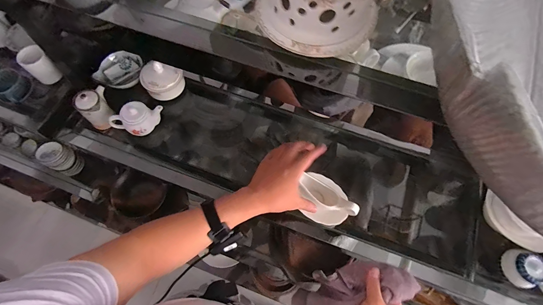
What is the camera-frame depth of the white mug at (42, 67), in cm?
68.7
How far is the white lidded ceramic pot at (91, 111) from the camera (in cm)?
64.1
